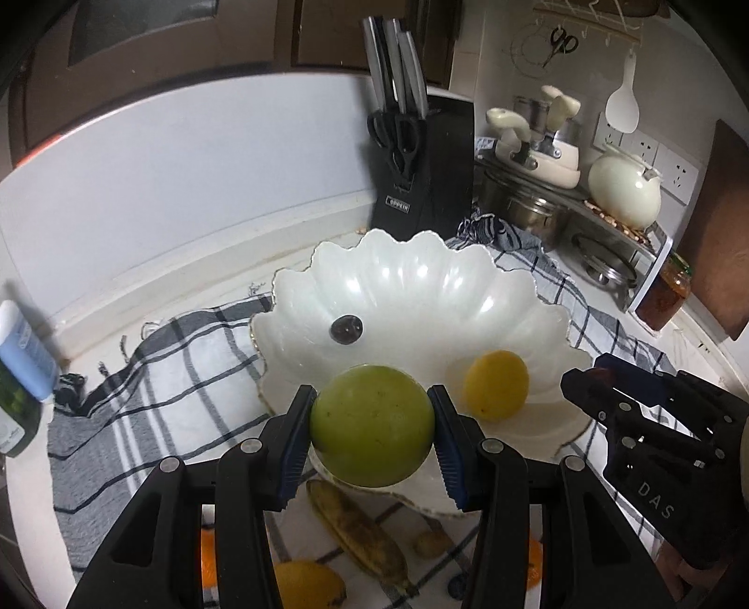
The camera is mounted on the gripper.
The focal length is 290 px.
The dark grape is the target. Which way does the lemon have to move in the image to reach it, right or left? -> Left.
From the camera's viewpoint, does the banana sit closer or farther than the green apple? -> Farther.
Is the dark grape too wide to fit between the fingers when they open to 2 cm? -> Yes.
If the green apple stays put, which way does the lemon go to reach it, right or left? -> Left.
In the photo, does the lemon lie right or left of the banana? -> Right.
To head to the dark grape, should the banana move down or up in the image? -> Up.
Which vertical direction in the frame gets the banana over to the lemon? -> Up.
